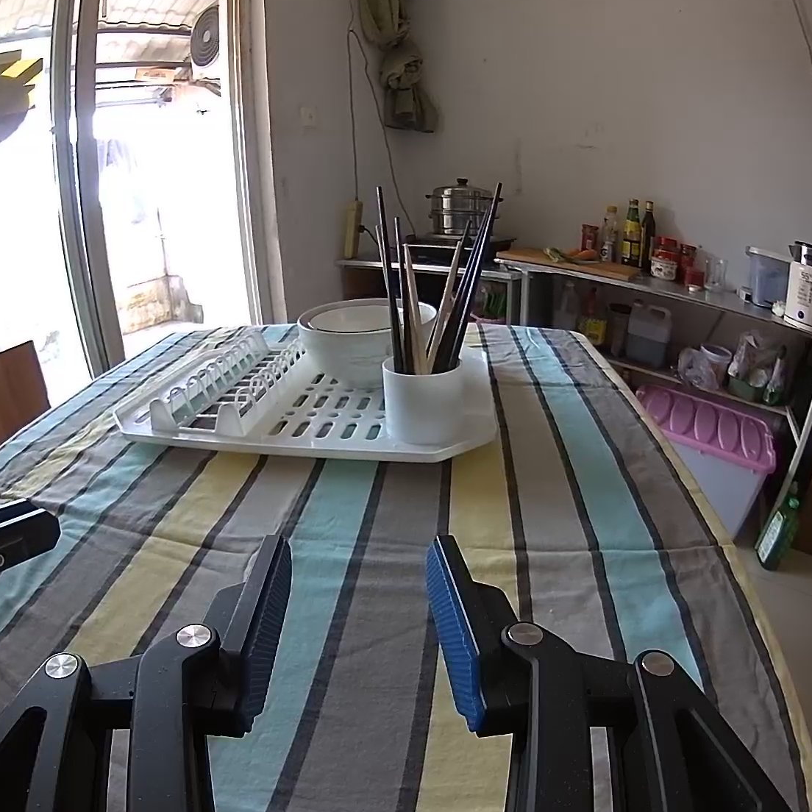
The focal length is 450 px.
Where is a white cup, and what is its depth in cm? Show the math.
Position in the image: (425, 404)
Endpoints: (385, 401), (464, 401)
Apparent size = 464 - 385 = 79 px
Real size ≈ 6.6 cm
Depth = focal length × real size / apparent size = 450 × 6.6 / 79 = 37.6 cm
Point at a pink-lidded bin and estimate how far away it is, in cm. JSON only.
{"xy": [724, 444], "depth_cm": 101.2}
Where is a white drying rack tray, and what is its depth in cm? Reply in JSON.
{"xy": [249, 395], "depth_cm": 46.4}
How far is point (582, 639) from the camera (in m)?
0.206
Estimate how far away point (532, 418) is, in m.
0.431
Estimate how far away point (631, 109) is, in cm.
110.7
